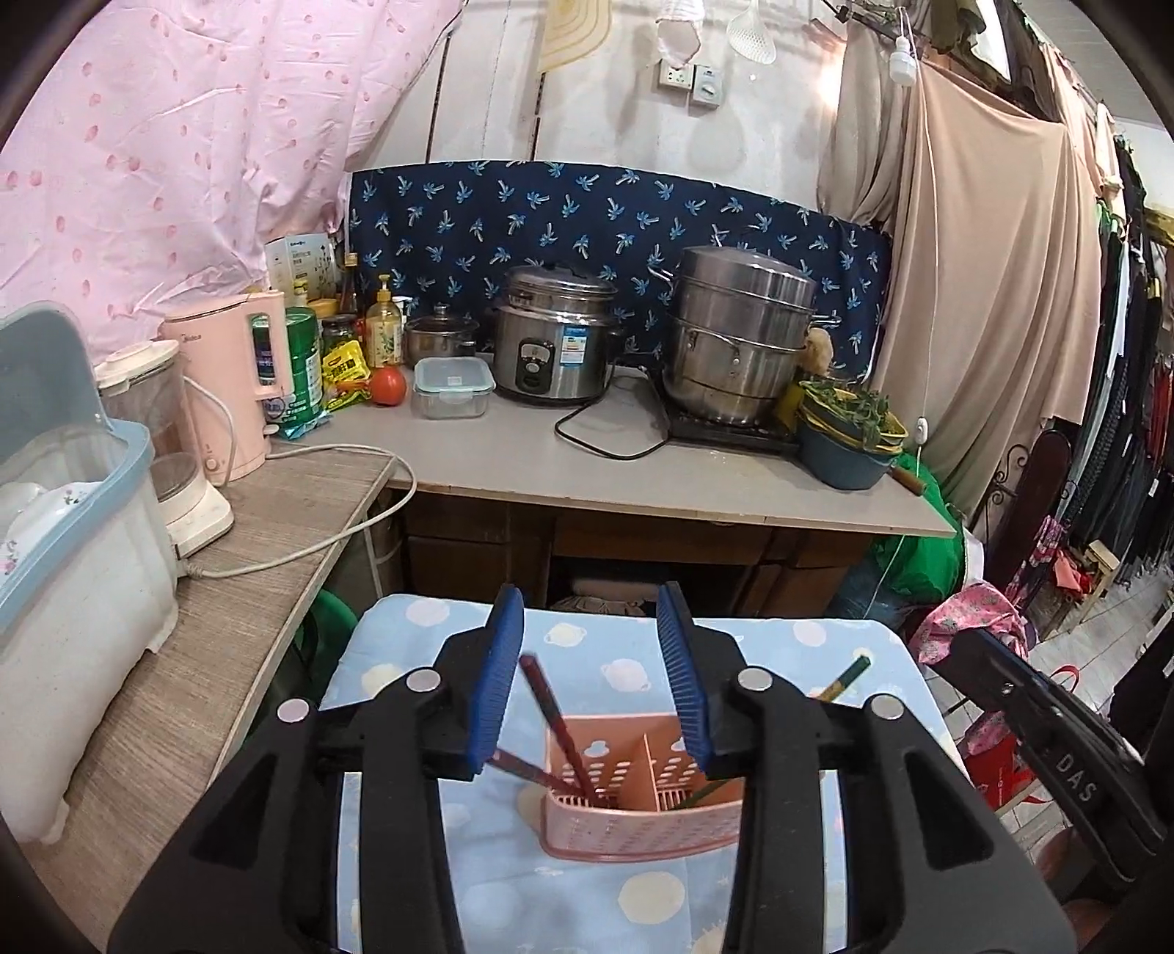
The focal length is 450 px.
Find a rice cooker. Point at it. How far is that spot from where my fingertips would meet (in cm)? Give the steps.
Where the fingertips would meet: pixel (587, 593), depth ≈ 13.1 cm
Rice cooker: pixel (556, 336), depth ≈ 81.9 cm
Ahead = object depth - fingertip depth = 81.9 - 13.1 = 68.8 cm
Right of the fingertips ≈ -5.9 cm
Down from the fingertips ≈ -29.6 cm
Straight-line distance = √(ahead² + right² + down²) = √(68.8² + (-5.9)² + (-29.6)²) = 75.1 cm
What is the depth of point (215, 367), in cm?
41.8
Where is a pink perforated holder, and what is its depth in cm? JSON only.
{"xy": [642, 770], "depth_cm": 24.8}
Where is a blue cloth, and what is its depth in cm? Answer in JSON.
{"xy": [446, 230], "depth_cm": 96.8}
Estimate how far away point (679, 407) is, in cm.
87.6
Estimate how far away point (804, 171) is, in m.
0.97
